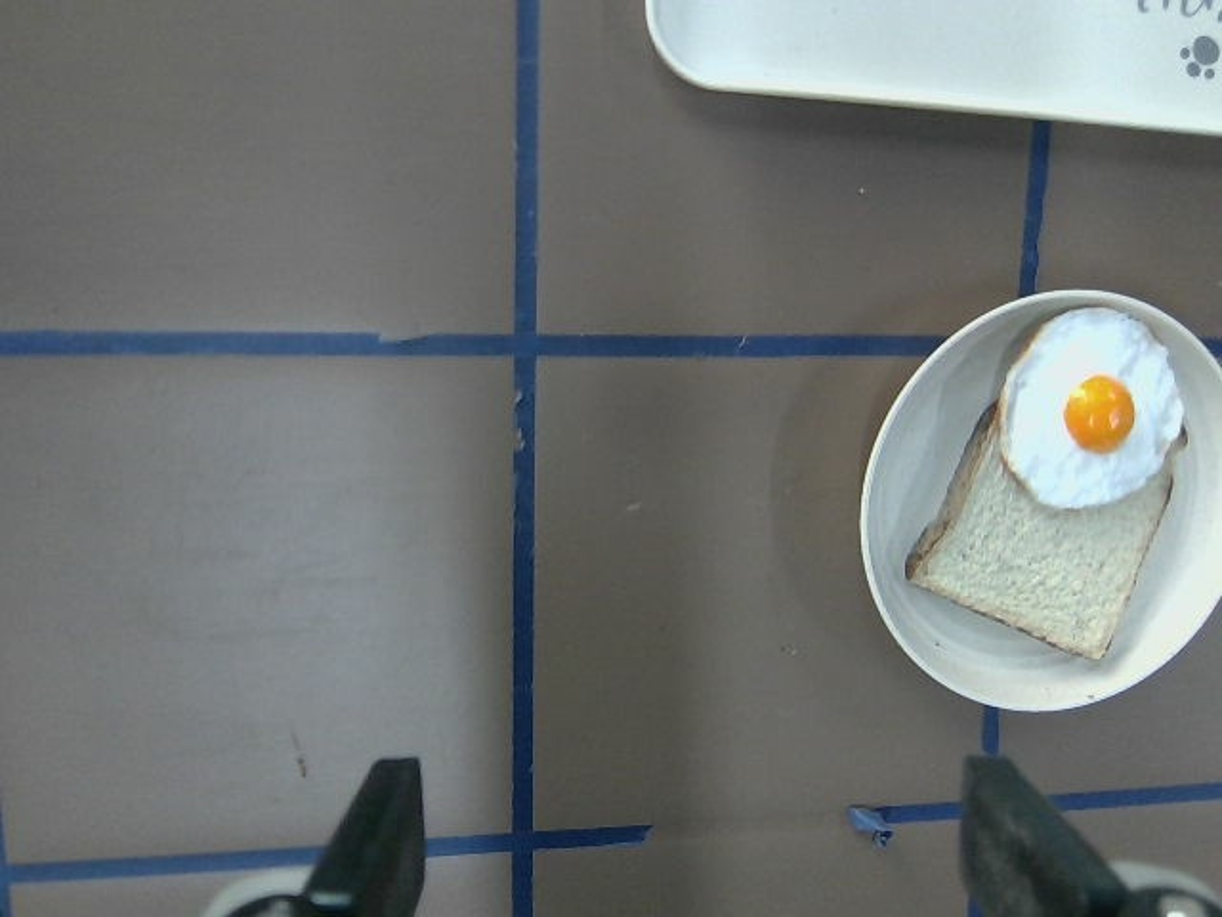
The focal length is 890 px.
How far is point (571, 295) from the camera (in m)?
0.394
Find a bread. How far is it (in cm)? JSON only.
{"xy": [1051, 572], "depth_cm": 40.8}
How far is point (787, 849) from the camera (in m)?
0.440
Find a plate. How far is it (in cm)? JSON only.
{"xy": [990, 663], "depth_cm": 42.3}
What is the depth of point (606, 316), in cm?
39.6
